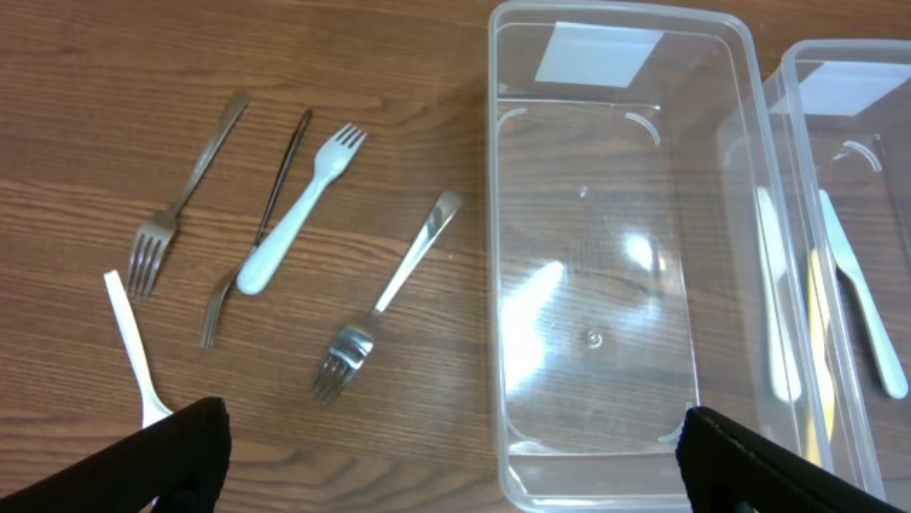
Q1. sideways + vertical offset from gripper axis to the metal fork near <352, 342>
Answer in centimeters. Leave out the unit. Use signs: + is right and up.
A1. (-7.7, -13.3)

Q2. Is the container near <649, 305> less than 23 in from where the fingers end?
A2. yes

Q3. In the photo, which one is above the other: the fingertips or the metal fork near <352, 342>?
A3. the metal fork near <352, 342>

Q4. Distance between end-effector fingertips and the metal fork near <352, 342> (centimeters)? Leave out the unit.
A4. 25.7

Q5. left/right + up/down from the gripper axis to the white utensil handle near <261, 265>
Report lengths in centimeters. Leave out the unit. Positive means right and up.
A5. (-14.6, -8.5)

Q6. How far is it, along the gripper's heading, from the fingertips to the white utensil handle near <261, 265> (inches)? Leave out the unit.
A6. 9.3

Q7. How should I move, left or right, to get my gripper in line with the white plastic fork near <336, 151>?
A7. left

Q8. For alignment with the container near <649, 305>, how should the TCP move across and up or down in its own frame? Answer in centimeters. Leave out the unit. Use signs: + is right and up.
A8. (15.4, -12.4)

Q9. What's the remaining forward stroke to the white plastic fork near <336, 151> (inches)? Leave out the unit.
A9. 11.8

